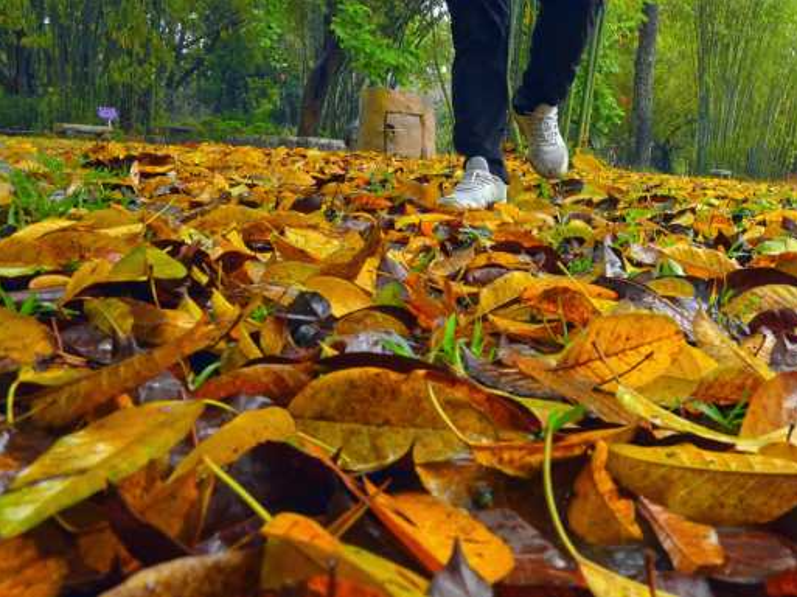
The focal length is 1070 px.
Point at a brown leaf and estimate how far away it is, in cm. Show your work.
Pixel: (120, 377)
Endpoints: (34, 418), (230, 324)
Size in pixels = √((230 - 34)² + (418 - 324)²) = 217 px
True size ≈ 13.2 cm
Distance from the camera = focal length · true size / size in pixels = 1070 · 13.2 / 217 = 65.1 cm
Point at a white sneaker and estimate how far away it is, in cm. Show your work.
Pixel: (544, 142)
Endpoints: (536, 108), (556, 178)
Size in pixels = √((556 - 536)² + (178 - 108)²) = 73 px
True size ≈ 19.6 cm
Distance from the camera = focal length · true size / size in pixels = 1070 · 19.6 / 73 = 287.3 cm
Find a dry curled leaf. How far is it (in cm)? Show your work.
Pixel: (602, 506)
Endpoints: (595, 443), (612, 544)
Size in pixels = √((612 - 595)² + (544 - 443)²) = 102 px
True size ≈ 5.7 cm
Distance from the camera = focal length · true size / size in pixels = 1070 · 5.7 / 102 = 59.8 cm
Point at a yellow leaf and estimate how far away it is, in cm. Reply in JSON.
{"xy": [712, 482], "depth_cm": 59.8}
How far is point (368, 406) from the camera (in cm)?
65.4
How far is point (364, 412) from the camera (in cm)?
65.3
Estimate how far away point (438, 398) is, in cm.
66.7
